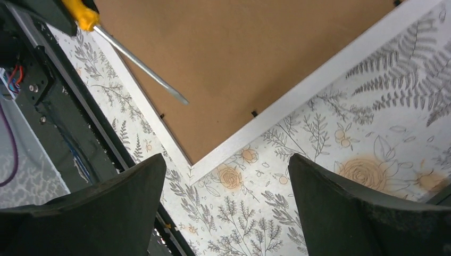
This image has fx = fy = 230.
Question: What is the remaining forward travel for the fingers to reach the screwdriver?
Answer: 8.8 cm

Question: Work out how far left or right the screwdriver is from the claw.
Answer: Left by 10.2 cm

